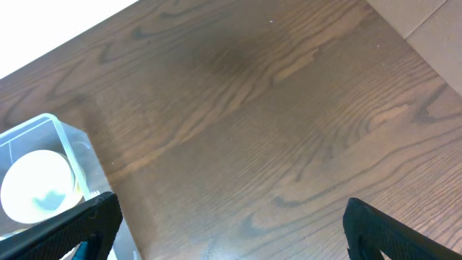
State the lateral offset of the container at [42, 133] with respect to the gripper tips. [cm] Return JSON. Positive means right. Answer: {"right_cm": -32.7}
